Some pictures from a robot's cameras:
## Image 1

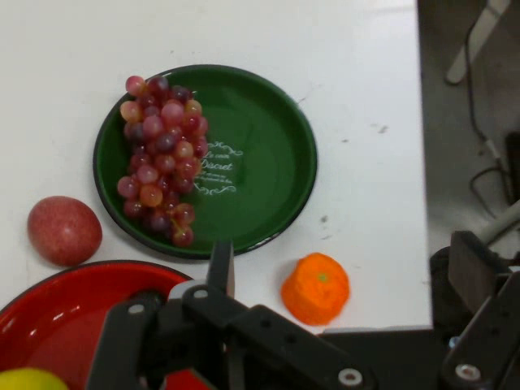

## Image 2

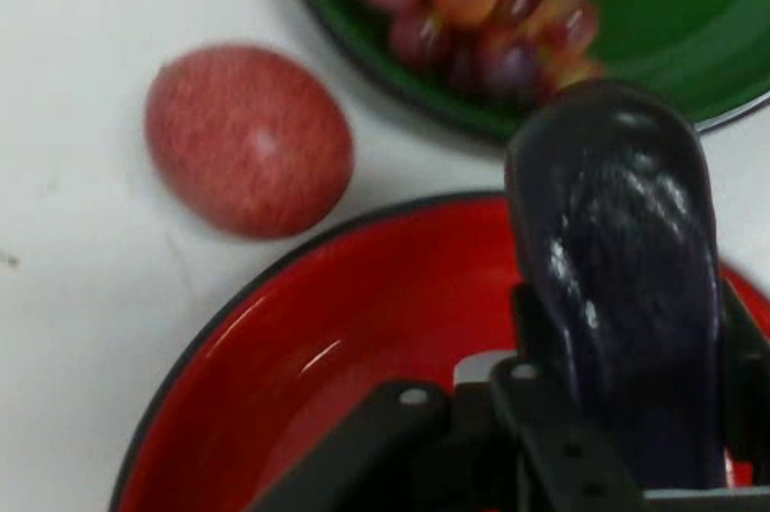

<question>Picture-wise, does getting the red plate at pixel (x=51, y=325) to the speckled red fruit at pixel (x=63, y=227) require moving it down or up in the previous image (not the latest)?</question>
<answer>Up</answer>
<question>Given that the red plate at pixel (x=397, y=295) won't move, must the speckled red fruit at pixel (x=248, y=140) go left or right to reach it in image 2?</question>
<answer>Right</answer>
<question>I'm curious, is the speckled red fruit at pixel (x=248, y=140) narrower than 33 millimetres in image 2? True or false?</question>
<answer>False</answer>
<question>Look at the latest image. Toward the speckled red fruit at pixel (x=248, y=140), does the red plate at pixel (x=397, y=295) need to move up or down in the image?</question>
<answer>Up</answer>
